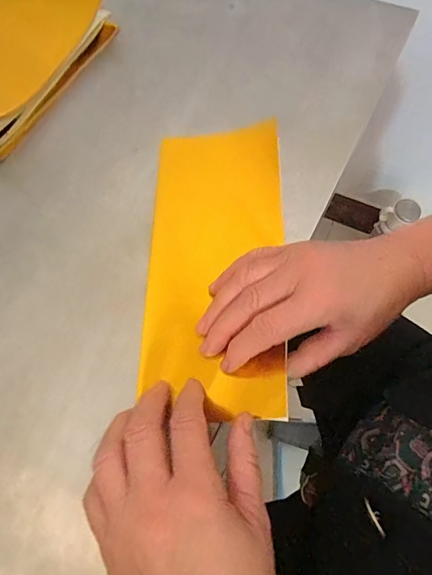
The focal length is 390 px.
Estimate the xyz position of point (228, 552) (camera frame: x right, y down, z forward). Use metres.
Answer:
(0.006, 0.129, 0.190)

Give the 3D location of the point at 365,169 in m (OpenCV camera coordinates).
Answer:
(0.377, -0.299, 0.989)

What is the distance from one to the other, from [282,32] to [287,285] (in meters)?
0.321

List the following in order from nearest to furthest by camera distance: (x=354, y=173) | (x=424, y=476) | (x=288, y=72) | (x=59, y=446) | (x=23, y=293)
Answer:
(x=424, y=476)
(x=59, y=446)
(x=23, y=293)
(x=288, y=72)
(x=354, y=173)

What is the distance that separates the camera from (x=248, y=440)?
236 mm

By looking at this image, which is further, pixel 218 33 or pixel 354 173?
pixel 354 173

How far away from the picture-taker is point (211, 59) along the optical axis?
0.409 m

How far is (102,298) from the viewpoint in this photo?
308 millimetres

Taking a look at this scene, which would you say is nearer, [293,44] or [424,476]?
[424,476]

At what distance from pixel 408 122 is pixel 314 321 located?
2.597 ft

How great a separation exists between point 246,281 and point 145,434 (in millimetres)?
116

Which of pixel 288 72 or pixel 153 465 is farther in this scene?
pixel 288 72

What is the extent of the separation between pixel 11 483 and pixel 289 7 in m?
0.520

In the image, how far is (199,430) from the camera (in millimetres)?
230

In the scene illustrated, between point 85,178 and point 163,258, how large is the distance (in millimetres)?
112

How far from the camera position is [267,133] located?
33.8cm

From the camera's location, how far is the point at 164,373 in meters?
0.283

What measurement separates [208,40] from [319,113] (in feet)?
0.514

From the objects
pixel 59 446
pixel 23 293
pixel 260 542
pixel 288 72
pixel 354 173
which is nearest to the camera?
pixel 260 542

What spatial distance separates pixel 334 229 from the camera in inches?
47.39

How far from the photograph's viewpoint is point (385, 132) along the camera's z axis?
89.1 cm

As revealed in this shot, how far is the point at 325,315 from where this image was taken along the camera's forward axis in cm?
24.7

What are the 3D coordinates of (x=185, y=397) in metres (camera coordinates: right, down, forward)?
(-0.019, 0.070, 0.249)
